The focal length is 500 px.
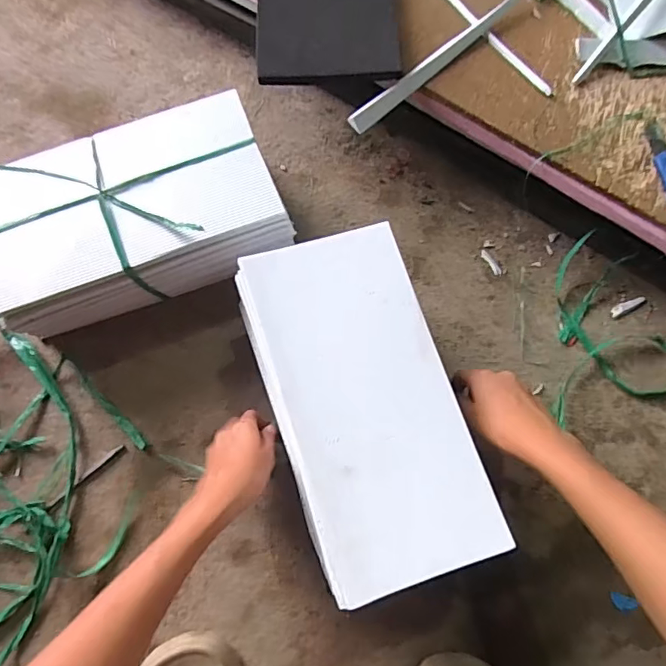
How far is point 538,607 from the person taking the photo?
1.618ft

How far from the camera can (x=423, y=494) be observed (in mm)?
392

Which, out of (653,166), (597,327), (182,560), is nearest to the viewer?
(182,560)

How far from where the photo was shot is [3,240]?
460 mm

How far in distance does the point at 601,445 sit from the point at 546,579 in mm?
147

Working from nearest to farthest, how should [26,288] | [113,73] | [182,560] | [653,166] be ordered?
[182,560]
[26,288]
[653,166]
[113,73]

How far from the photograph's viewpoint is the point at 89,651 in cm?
28.5

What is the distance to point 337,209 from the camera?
610mm

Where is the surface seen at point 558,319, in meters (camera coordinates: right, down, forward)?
(0.254, -0.016, 0.568)

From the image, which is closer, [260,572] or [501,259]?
[260,572]

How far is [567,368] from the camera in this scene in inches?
21.75

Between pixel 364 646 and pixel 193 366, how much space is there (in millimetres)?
333

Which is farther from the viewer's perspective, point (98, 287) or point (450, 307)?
point (450, 307)

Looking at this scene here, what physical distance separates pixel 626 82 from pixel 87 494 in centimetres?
72.3

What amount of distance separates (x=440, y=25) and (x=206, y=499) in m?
0.54

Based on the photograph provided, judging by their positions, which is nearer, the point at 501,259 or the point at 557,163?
the point at 557,163

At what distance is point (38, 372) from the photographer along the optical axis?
0.53 metres

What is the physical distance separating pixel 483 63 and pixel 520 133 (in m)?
0.09

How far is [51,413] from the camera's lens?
53.5cm

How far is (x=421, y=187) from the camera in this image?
614 millimetres

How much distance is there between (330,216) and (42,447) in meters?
0.41

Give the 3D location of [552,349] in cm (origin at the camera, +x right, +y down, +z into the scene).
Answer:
(24.3, 1.9, 55.9)

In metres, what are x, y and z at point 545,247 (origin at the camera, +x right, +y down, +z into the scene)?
(0.250, -0.100, 0.594)
